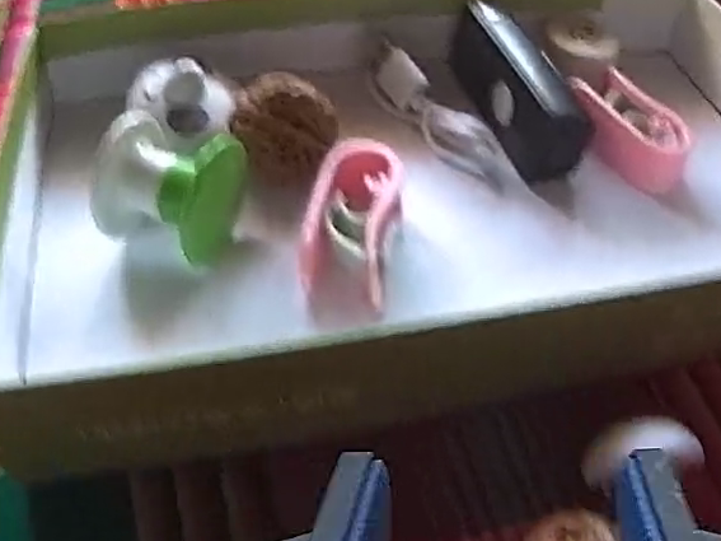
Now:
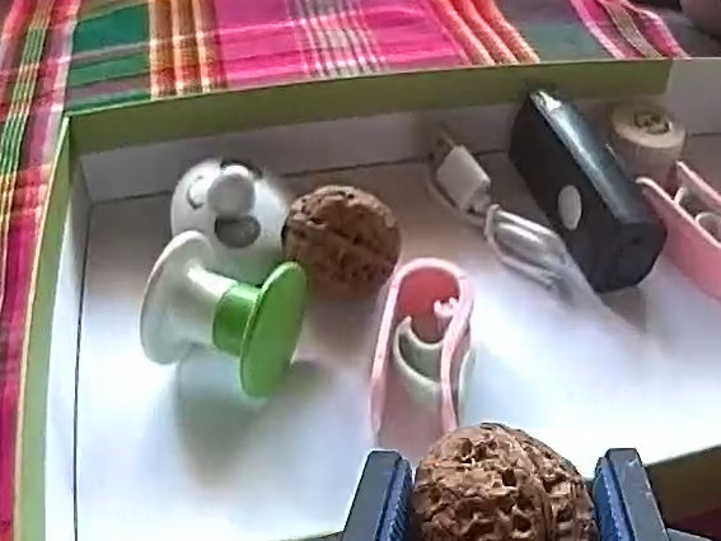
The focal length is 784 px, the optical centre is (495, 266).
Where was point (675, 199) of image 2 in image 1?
[605, 99]
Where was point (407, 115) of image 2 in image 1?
[352, 25]
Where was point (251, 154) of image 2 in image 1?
[204, 57]
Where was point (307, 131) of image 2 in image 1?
[258, 39]
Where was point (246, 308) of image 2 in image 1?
[188, 179]
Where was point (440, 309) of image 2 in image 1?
[371, 183]
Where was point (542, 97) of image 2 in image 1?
[480, 7]
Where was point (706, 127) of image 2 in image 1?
[643, 45]
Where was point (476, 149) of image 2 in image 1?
[416, 55]
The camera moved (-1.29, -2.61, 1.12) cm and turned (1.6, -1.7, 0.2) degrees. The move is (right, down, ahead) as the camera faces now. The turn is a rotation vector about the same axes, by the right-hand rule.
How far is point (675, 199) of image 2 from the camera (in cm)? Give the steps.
In image 1: (605, 99)
Lens distortion: small
With the camera's turn undone = (605, 99) rotated by (-1.6, 1.7, -0.2) degrees = (628, 121)
Disparity in y = 121 − 199 = -78 px
Pixels from centre = 121 − 266 = -145 px
Depth = (focal length × move down − pixels from centre × move ahead) ÷ disparity = (784 × (-2.61) − (-145) × 1.12) ÷ (-78) = (-2046.24 − (-162.4)) ÷ (-78) = -1883.84 ÷ (-78) = 24.2 cm
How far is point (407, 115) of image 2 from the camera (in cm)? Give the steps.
In image 1: (352, 25)
Lens distortion: too large to triangulate
Estimated depth ≈ 24.2 cm
